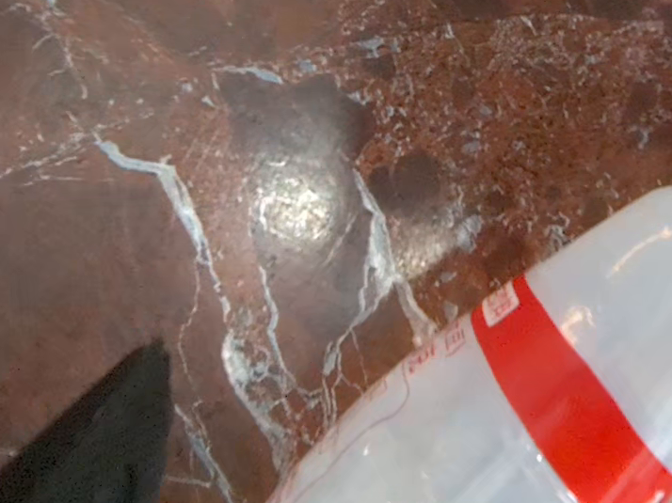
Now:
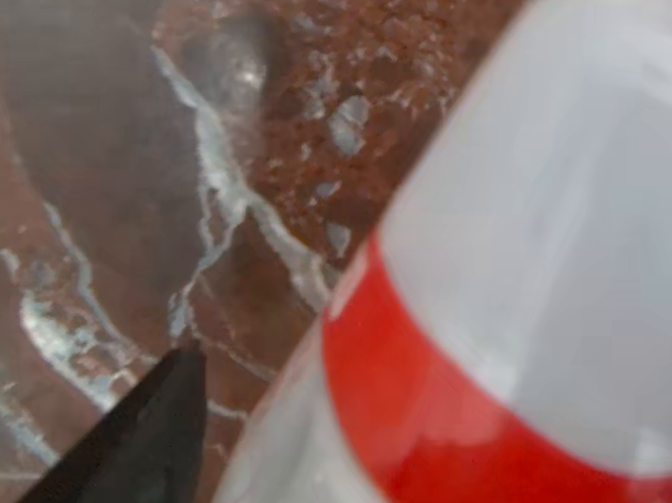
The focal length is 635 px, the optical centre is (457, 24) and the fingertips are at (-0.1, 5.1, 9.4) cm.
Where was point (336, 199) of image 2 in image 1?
[452, 284]
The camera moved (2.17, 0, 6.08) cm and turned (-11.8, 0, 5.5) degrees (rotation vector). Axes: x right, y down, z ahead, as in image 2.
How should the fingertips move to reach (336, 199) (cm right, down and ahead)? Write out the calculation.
Match in image 1: (452, 284)
Lens distortion: small
Without the rotation = (452, 284) rotated by (11.8, 0, -5.5) degrees = (470, 141)
Parallax in x = 470 - 336 = 134 px
Pixels from centre = 470 - 457 = 13 px
Depth = (focal length * move right - pixels from centre * move ahead) / parallax = (635 * 2.17 - 13 * 6.08) / 134 = (1377.95 - 79.04) / 134 = 1298.91 / 134 = 9.7 cm
Right of the camera: about -1.9 cm
Down from the camera: about 2.5 cm
Offset = (right, down, depth) - fingertips = (-1.9, 2.5, 9.7) - (-0.1, 5.1, 9.4) = (-1.8, -2.6, 0.3) cm
Would closing now pinch that exact spot? no
